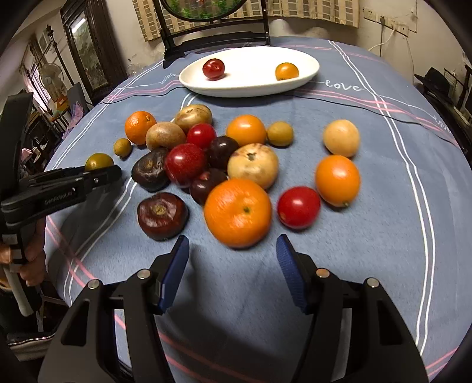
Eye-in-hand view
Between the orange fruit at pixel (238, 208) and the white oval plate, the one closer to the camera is the orange fruit.
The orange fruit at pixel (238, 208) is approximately 42 mm in width.
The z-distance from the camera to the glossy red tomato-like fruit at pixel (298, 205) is 112 mm.
